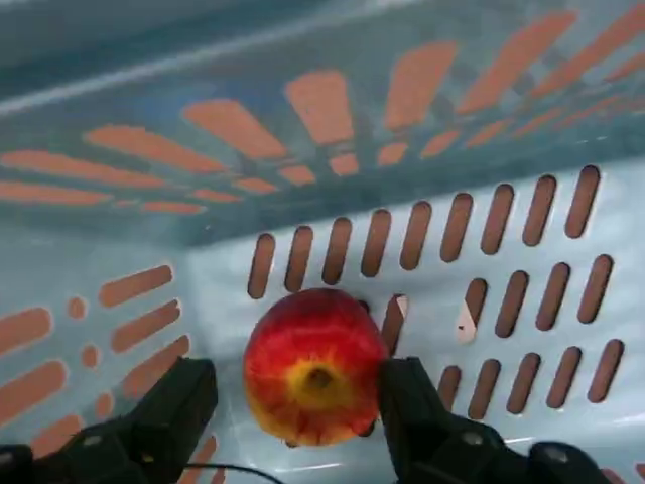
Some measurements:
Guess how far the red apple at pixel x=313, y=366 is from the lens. 6.4 in
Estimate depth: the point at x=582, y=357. 8.3 in
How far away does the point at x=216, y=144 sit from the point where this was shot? 3.7 in
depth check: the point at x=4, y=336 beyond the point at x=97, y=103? yes
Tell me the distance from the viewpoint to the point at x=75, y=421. 5.2 in
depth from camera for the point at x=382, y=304 8.5 in
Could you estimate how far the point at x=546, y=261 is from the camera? 8.1 in
